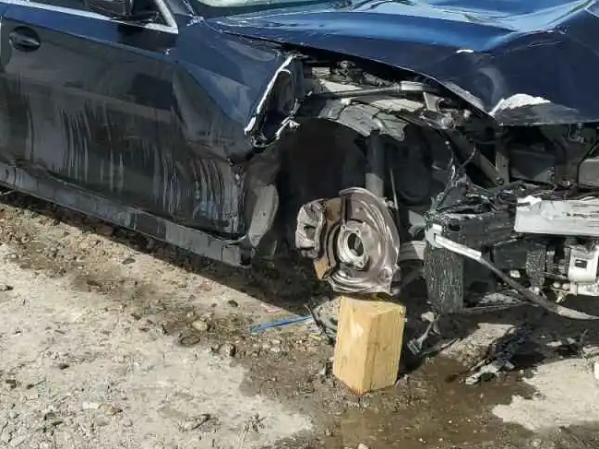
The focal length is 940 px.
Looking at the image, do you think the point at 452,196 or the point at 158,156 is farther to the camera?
the point at 158,156

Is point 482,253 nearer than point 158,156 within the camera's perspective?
Yes

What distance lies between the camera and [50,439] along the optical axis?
3437 millimetres

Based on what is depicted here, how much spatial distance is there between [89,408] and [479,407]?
4.84ft

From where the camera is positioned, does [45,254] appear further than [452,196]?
Yes

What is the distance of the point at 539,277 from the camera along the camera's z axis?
339cm

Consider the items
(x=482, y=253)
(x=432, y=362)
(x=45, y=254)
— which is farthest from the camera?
(x=45, y=254)

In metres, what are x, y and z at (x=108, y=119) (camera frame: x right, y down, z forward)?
(-0.85, -0.47, 4.12)

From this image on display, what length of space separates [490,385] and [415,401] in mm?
326

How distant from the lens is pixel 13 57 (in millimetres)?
4528

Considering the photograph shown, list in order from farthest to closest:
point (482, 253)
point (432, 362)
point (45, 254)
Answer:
point (45, 254), point (432, 362), point (482, 253)

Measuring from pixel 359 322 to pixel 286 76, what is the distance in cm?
96

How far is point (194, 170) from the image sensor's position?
12.5 feet

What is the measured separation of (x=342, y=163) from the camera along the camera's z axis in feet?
12.2

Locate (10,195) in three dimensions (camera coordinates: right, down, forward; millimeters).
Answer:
(-1839, -184, 5956)

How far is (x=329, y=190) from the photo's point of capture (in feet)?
12.5

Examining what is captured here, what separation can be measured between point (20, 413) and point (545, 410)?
1.97 m

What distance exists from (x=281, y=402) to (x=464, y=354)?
0.84 metres

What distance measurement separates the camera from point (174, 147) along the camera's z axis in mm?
3866

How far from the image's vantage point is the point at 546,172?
3379 mm

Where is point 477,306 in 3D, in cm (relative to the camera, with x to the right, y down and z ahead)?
(66, 30, 350)

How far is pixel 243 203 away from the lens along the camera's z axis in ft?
12.2

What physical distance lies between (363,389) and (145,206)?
48.7 inches
